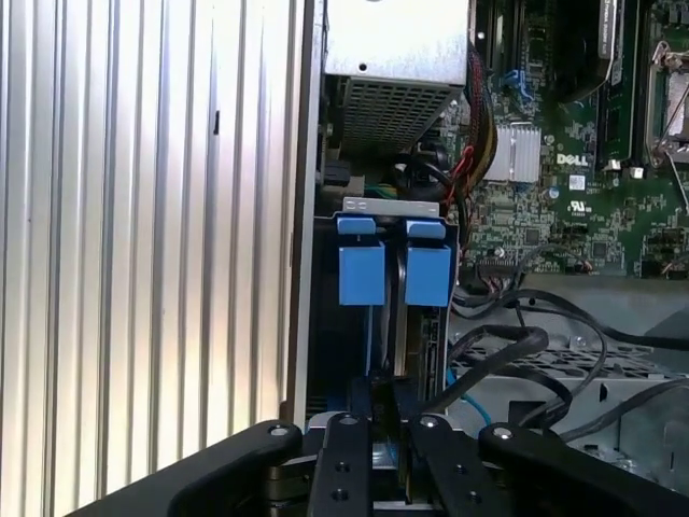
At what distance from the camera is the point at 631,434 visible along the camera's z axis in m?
0.253

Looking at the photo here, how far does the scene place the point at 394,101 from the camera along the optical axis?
0.206 metres

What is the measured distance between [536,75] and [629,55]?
0.067m

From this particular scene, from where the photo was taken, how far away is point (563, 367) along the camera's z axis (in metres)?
0.288

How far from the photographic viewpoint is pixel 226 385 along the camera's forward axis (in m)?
0.336

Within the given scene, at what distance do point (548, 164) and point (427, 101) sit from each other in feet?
0.595

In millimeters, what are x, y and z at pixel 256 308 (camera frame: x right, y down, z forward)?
(-69, 35, 339)

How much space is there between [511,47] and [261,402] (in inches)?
13.53

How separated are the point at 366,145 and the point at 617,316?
0.261 meters

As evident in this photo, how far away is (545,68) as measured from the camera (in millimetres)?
336

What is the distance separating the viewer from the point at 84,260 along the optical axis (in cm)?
32.5

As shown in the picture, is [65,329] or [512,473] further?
[65,329]

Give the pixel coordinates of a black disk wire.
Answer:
(489, 361)

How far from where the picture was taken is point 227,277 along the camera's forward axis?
0.336 metres

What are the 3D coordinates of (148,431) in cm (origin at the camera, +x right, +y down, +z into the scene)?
(-15.3, 13.1, 33.0)

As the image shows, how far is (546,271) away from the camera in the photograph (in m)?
0.341

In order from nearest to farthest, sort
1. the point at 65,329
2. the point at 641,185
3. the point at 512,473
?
1. the point at 512,473
2. the point at 65,329
3. the point at 641,185
